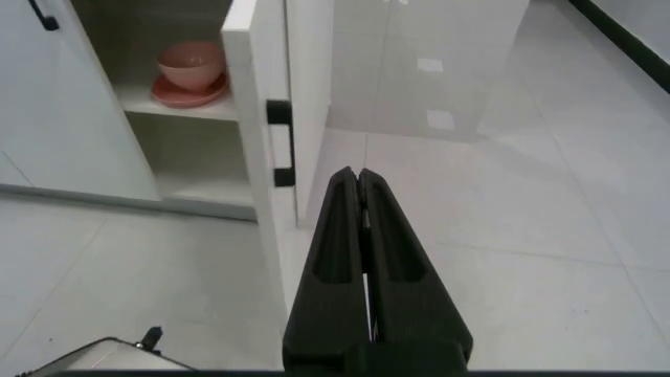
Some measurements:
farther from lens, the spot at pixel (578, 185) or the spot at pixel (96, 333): The spot at pixel (578, 185)
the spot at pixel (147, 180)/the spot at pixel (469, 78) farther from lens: The spot at pixel (469, 78)
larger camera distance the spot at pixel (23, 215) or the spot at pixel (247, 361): The spot at pixel (23, 215)
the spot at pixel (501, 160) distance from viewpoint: 49.9in
